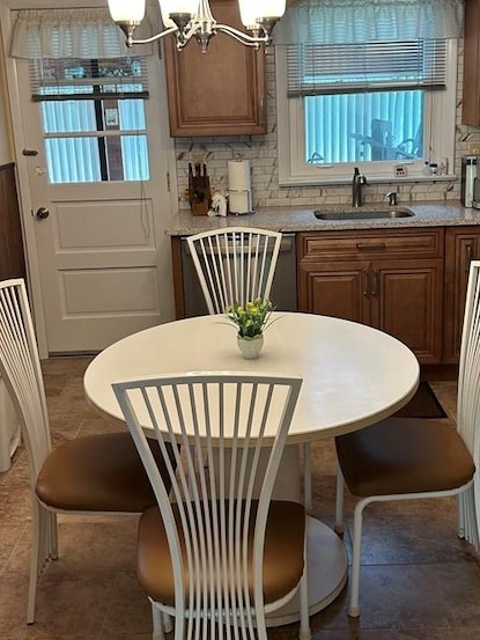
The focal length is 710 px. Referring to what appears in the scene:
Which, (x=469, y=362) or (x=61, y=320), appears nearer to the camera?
(x=469, y=362)

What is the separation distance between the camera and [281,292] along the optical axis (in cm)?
384

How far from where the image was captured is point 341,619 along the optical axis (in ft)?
7.59

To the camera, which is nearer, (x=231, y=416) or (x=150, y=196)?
(x=231, y=416)

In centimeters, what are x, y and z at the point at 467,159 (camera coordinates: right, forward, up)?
(130, 393, 91)

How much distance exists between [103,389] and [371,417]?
783mm

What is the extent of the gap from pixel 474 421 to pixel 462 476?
0.63 feet

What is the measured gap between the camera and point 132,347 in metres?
2.47

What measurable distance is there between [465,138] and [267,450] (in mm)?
2728

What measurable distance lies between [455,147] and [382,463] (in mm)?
2556

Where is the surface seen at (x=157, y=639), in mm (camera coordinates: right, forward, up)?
(-248, 2240, -961)

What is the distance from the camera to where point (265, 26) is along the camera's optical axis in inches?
80.0

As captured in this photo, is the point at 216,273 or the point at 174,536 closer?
the point at 174,536

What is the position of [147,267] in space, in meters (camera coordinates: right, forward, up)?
(-0.58, 4.45, 0.33)

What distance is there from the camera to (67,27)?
3974 millimetres

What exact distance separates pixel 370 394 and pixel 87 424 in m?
2.07

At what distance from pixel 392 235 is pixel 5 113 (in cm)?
236

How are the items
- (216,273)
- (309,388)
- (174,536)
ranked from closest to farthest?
(174,536) < (309,388) < (216,273)

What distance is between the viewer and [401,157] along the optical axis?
13.9ft

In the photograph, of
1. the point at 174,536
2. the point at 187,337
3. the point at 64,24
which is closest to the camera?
the point at 174,536

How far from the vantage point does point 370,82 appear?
4.09 meters

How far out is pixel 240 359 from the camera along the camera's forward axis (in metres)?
2.33

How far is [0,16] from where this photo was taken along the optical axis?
3987 millimetres
